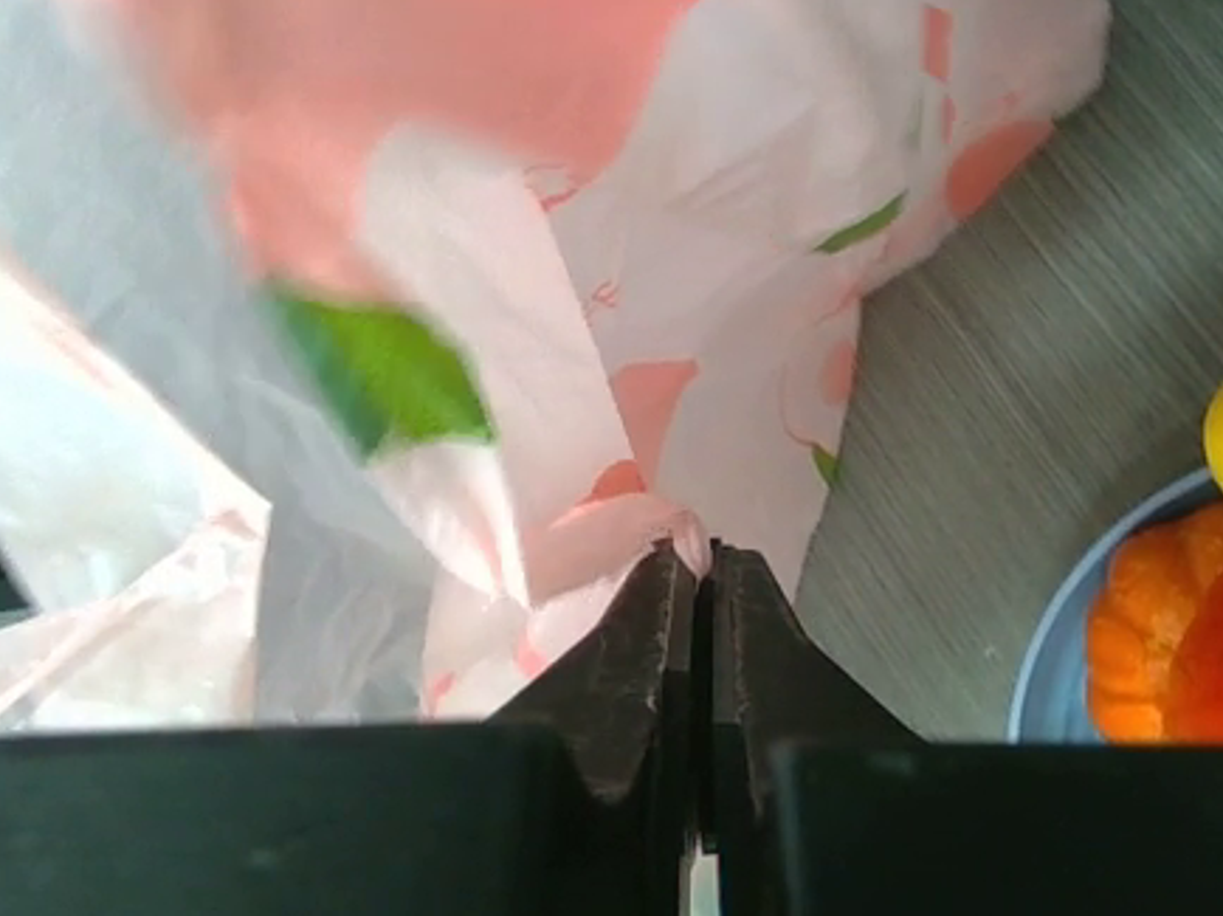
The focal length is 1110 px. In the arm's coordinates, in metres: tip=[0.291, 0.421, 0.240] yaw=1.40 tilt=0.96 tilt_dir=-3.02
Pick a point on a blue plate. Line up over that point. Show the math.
Blue plate: pixel (1049, 711)
Where the gripper would land: (977, 511)
Error right in the picture ≈ 0.023 m
Error up in the picture ≈ -0.058 m
Picture right, in the arm's axes = (cos(yaw), sin(yaw)) = (cos(1.40), sin(1.40)) = (0.170, 0.985)
Picture up, in the arm's axes = (-sin(yaw), cos(yaw)) = (-0.985, 0.170)
Move = error right * picture right + error up * picture up = 0.023 * (0.170, 0.985) + (-0.058) * (-0.985, 0.170) = (0.061, 0.013) m
New position = tip + move = (0.291, 0.421) + (0.061, 0.013) = (0.352, 0.434) m
Length of the move = sqrt(0.061^2 + 0.013^2) = 0.062 m
Lined up before moving (within 0.02 m)? 0.062 >= 0.02, so no
